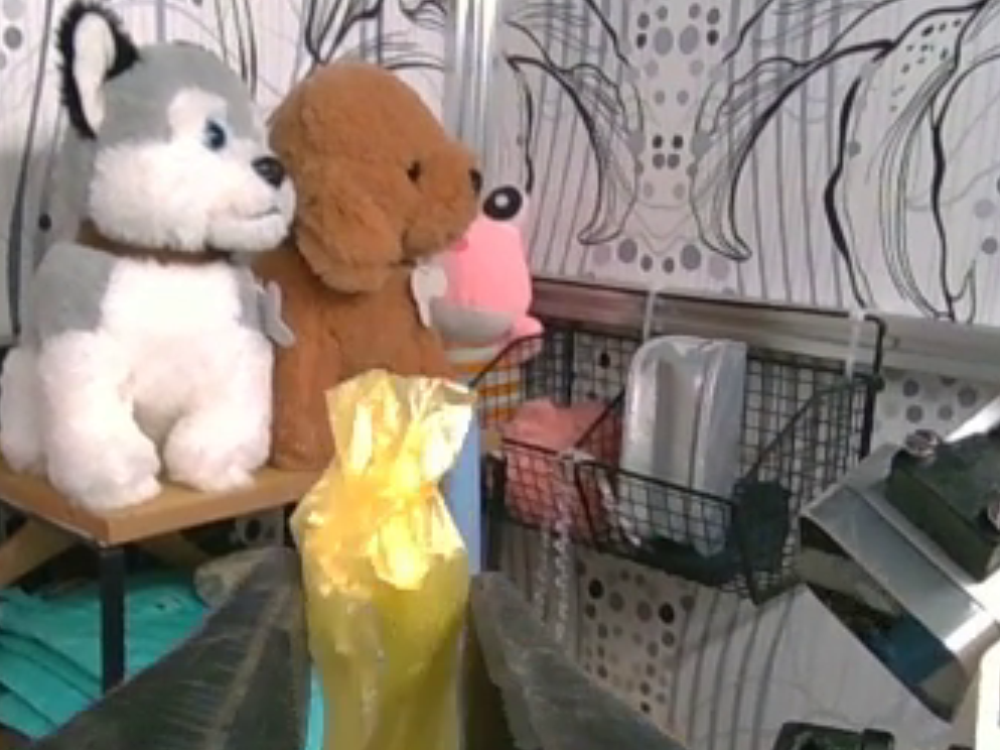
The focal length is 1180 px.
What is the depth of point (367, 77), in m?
0.653
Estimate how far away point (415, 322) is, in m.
0.691
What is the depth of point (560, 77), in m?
0.904
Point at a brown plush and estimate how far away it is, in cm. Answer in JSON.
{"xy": [385, 185], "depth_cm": 63.7}
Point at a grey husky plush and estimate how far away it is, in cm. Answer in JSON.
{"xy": [137, 370], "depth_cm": 58.4}
